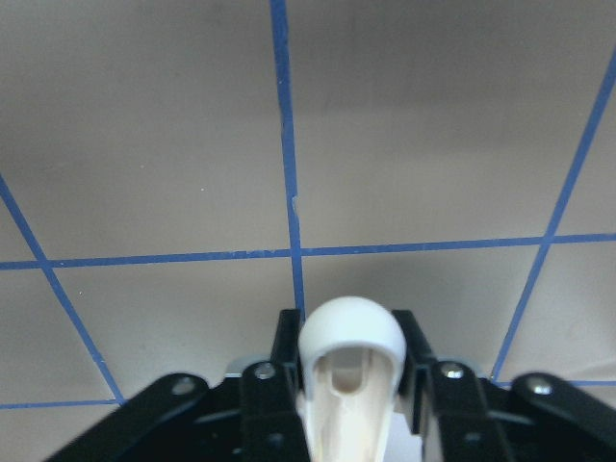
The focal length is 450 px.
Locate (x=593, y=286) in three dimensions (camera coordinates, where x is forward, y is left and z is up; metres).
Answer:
(0.440, -0.279, -0.056)

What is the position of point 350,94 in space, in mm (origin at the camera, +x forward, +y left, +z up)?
(321, -28, 97)

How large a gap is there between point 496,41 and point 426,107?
6.1 centimetres

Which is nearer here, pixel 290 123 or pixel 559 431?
pixel 559 431

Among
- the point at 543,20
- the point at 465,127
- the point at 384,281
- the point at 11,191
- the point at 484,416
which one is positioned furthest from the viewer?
the point at 384,281

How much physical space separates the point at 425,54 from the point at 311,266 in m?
0.206

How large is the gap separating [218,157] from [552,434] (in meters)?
0.299

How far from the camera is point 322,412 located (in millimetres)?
145

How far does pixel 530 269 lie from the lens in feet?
1.399

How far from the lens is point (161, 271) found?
0.416 metres

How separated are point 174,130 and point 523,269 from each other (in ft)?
1.112

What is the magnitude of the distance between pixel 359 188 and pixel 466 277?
0.150 m

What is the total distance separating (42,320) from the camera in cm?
44.8

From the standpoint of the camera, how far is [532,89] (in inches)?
12.65

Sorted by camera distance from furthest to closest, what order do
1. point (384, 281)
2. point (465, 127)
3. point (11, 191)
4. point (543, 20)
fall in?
1. point (384, 281)
2. point (11, 191)
3. point (465, 127)
4. point (543, 20)

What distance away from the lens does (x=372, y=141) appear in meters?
0.344

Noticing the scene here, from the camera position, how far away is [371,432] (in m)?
0.148

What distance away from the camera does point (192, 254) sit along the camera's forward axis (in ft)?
1.330

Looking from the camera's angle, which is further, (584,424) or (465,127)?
(465,127)

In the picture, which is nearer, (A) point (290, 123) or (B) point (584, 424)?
(B) point (584, 424)

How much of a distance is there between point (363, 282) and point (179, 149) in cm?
21.0

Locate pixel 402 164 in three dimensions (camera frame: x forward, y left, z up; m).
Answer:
(0.356, -0.072, 0.053)

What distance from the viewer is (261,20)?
0.290m
